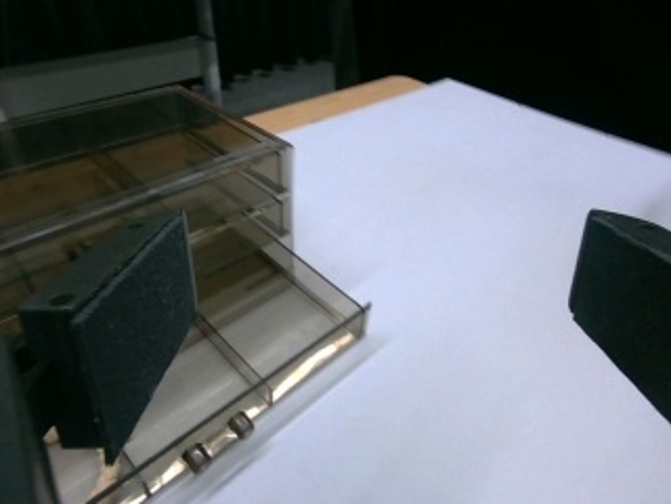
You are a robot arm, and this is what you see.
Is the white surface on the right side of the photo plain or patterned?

Plain, without a pattern

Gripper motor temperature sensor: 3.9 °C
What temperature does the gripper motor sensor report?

3.9 °C

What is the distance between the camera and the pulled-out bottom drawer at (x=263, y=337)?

It's 29.4 cm away.

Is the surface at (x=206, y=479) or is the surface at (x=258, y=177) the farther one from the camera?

I'd go with the surface at (x=258, y=177).

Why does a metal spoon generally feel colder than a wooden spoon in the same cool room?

Metal conducts heat away from the hand more quickly than wood does.

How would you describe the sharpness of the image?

The image is somewhat soft and lacks fine detail.

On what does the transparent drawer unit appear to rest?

A white-covered table

